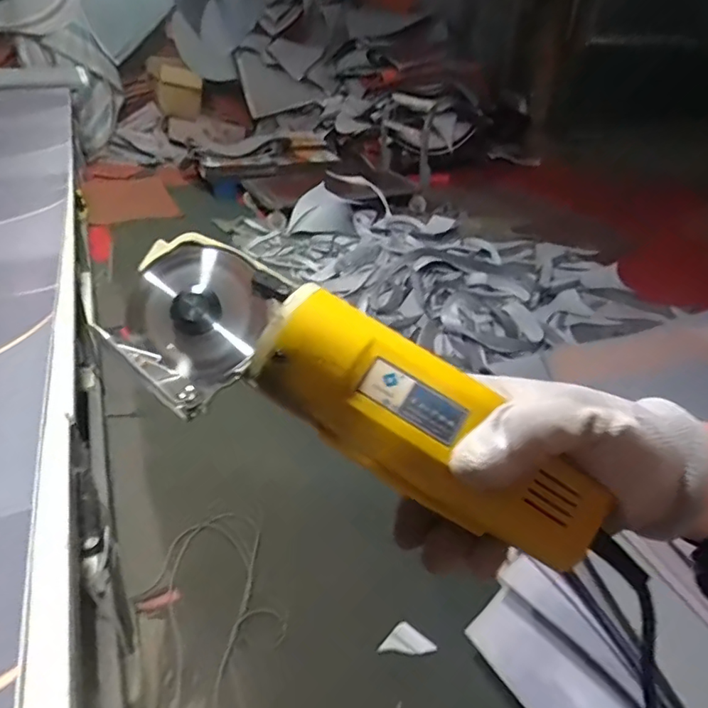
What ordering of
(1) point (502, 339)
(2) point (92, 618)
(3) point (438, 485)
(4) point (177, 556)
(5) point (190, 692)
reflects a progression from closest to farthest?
(3) point (438, 485) → (2) point (92, 618) → (5) point (190, 692) → (4) point (177, 556) → (1) point (502, 339)

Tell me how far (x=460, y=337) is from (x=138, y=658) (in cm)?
195.4

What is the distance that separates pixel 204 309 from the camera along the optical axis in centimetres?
26.5

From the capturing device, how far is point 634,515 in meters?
0.261

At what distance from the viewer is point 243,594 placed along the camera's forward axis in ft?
5.530

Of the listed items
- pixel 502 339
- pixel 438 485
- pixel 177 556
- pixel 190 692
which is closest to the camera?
pixel 438 485

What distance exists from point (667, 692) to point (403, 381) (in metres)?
1.070

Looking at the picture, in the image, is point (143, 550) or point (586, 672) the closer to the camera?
point (586, 672)

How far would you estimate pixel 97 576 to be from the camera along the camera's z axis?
115.6cm

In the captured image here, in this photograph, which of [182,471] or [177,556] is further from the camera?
[182,471]

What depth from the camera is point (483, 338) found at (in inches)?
110.27

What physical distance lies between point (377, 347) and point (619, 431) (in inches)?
4.29

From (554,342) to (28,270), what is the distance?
2.284 m

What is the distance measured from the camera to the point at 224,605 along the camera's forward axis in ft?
5.395

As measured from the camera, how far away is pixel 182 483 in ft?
6.338

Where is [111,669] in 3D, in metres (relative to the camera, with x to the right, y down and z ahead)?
(-0.476, 0.619, 1.094)

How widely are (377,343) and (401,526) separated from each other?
0.292 feet

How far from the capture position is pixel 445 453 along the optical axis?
23.9cm

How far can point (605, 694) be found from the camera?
3.834 feet

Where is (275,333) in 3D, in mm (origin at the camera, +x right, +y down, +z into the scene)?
(-35, -9, 252)

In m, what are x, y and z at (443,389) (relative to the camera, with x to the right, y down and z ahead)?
(0.040, 0.016, 0.252)

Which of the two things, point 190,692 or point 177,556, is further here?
point 177,556

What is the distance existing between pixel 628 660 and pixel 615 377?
729 mm
